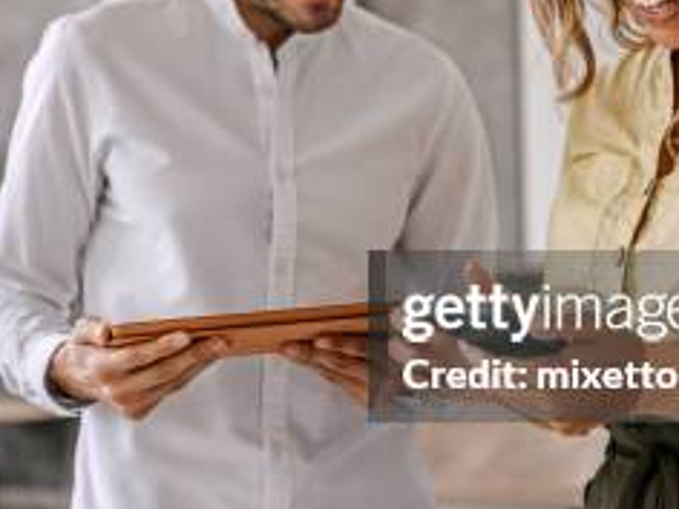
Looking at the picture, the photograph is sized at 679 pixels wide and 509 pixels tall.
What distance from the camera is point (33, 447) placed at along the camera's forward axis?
20.2 feet

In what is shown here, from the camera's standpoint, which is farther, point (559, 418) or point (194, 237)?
point (194, 237)

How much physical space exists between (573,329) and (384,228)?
0.52m

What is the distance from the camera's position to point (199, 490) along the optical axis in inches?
62.6

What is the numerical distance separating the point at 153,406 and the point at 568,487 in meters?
1.53

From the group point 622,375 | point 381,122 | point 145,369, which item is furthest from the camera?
point 381,122

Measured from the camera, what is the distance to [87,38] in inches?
63.2

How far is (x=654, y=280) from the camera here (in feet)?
4.12

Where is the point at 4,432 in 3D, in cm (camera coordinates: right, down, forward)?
(-136, 73, 619)

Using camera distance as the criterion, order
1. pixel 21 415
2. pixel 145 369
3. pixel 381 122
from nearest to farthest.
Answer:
pixel 145 369, pixel 381 122, pixel 21 415

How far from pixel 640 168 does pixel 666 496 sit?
271 millimetres

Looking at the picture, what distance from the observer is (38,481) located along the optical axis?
616cm

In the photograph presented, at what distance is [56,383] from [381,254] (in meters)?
0.36

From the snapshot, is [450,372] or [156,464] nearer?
[450,372]

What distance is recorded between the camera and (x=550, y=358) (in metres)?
1.14

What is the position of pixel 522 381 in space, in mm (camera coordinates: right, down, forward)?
(137, 95, 1180)

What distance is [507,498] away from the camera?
2840mm

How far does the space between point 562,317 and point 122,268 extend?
570mm

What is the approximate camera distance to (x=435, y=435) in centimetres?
316

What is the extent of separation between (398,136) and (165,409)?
0.38 meters

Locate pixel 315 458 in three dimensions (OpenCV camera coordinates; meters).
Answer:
(-0.03, 0.21, 1.61)

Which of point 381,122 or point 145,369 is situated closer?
point 145,369

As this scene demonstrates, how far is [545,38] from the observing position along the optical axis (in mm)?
1398
